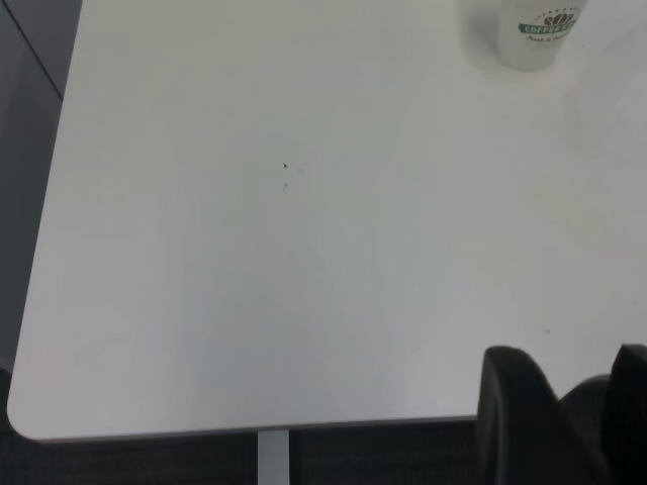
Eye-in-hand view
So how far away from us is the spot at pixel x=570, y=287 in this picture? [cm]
approx. 48.8 centimetres
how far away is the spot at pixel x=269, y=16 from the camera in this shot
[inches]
approx. 24.8 inches
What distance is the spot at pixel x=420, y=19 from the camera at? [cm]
approx. 62.4 centimetres
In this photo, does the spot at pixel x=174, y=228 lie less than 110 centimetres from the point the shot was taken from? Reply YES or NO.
YES
